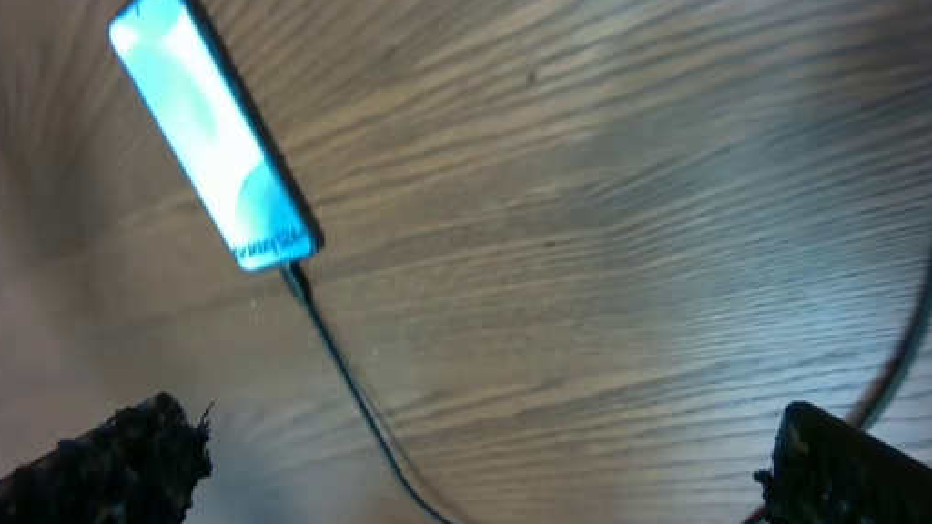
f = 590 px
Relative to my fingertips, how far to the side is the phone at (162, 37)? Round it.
7in to the left.

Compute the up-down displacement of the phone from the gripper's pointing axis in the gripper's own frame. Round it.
1in up.

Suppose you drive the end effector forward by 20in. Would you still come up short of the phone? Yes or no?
No.

